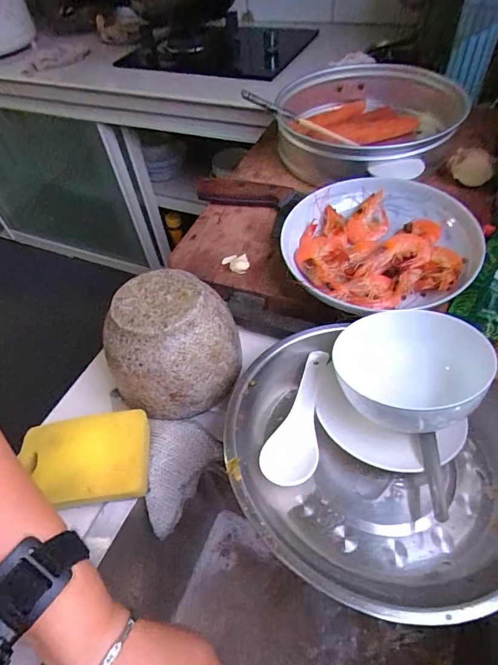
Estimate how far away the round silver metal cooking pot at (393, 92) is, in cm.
56.9
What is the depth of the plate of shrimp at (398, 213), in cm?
42.5
